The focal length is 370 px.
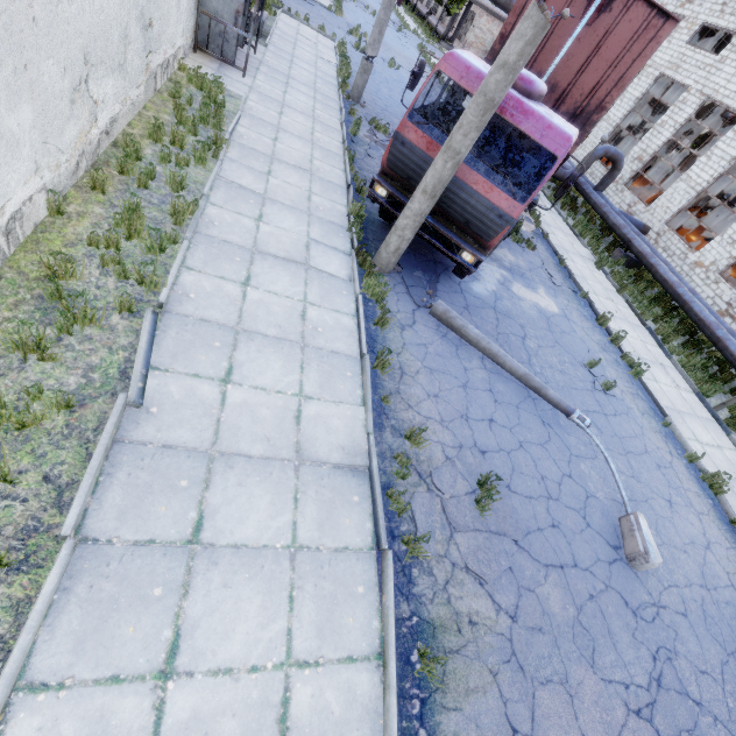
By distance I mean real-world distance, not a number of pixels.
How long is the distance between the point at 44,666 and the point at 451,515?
4.29 m

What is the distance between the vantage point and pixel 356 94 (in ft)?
49.3

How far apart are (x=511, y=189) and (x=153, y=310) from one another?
6.35 m

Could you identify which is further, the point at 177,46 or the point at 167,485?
the point at 177,46

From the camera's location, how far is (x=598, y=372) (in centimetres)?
984

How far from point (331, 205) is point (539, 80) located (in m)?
4.81

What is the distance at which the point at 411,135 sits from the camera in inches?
279

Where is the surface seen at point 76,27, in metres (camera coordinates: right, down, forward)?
(-3.86, -4.50, 4.91)

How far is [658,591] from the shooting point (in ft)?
19.8

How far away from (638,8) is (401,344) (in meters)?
8.26

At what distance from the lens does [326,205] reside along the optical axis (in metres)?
8.99

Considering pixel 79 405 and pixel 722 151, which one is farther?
pixel 722 151

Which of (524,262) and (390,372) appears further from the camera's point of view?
(524,262)

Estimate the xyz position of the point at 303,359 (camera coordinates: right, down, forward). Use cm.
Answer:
(-99, -14, 574)

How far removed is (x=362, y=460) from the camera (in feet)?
16.4

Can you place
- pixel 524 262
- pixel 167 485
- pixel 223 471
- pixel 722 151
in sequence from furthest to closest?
pixel 722 151, pixel 524 262, pixel 223 471, pixel 167 485

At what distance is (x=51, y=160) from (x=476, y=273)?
357 inches

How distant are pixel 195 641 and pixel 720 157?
2796 cm

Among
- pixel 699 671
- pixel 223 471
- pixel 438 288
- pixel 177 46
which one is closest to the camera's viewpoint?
pixel 223 471

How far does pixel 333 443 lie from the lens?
198 inches

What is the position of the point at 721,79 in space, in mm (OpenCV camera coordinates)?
(18555, -15134, 19511)

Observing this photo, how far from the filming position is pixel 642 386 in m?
10.6

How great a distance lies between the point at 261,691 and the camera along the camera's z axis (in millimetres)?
3252
